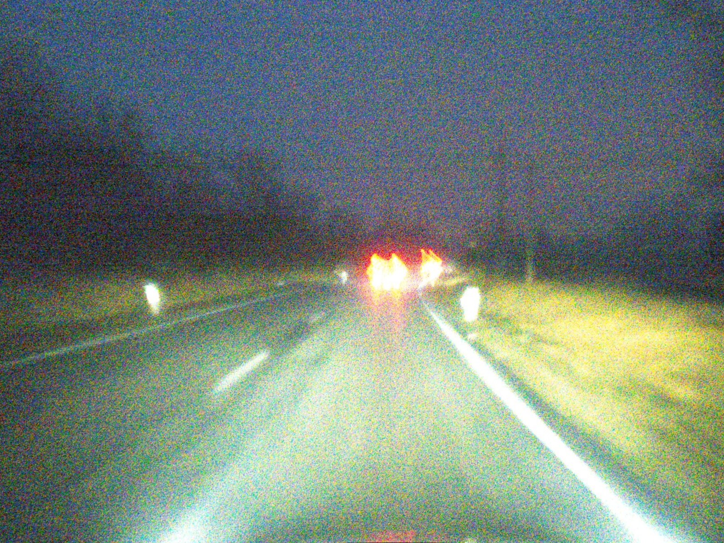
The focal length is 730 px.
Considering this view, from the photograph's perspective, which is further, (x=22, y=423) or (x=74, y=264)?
(x=74, y=264)

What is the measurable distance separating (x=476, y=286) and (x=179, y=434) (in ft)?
51.4

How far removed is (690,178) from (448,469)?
2999cm

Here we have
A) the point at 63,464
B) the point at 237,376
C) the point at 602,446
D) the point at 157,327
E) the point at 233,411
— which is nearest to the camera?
the point at 63,464

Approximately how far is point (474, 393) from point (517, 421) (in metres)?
1.56

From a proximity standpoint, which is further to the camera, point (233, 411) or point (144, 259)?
point (144, 259)

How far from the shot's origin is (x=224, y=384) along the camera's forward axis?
974 cm

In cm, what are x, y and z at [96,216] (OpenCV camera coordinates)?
(-1025, -204, 2869)

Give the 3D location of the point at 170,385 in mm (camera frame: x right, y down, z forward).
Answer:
(-2475, 1409, 9568)

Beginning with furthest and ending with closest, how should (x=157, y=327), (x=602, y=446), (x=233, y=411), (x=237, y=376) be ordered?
(x=157, y=327) > (x=237, y=376) > (x=233, y=411) > (x=602, y=446)

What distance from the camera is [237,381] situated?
10.1 metres

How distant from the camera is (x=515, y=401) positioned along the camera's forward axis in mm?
8722

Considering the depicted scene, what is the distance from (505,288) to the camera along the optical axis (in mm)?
33452

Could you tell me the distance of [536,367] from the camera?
1102 centimetres

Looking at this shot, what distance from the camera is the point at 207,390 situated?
30.2ft

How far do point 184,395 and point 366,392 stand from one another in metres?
2.21

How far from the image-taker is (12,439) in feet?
21.8

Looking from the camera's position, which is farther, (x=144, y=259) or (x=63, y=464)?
(x=144, y=259)

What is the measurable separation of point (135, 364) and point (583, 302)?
46.2 feet

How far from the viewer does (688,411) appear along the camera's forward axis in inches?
318

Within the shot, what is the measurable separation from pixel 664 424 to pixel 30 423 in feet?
20.6

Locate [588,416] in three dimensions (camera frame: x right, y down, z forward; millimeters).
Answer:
(2356, 1433, 7513)

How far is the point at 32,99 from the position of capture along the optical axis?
90.2ft
